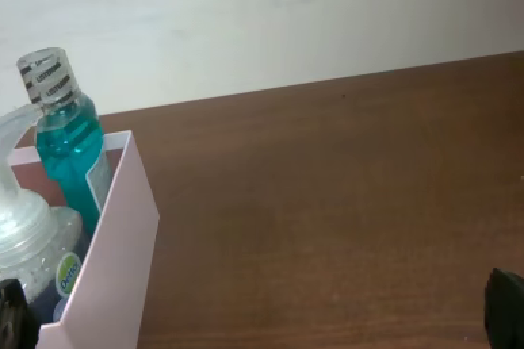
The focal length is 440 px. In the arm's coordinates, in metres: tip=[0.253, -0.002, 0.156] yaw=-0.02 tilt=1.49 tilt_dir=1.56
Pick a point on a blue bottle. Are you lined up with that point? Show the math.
Blue bottle: pixel (69, 144)
Going straight down, the gripper lands: below the image
Gap right in the image: about -0.121 m
Gap up in the image: about 0.185 m
Image right, in the arm's axes = (cos(yaw), sin(yaw)) = (cos(-0.02), sin(-0.02)) = (1.000, -0.020)
Image up, in the arm's axes = (-sin(yaw), cos(yaw)) = (0.020, 1.000)
Move = gap right * image right + gap up * image up = -0.121 * (1.000, -0.020) + 0.185 * (0.020, 1.000) = (-0.117, 0.187) m
Target = tip + move = (0.253, -0.002) + (-0.117, 0.187) = (0.136, 0.185) m
Distance to move = sqrt((-0.117)^2 + 0.187^2) = 0.221 m
Lined up (within 0.02 m)? 0.221 >= 0.02, so no
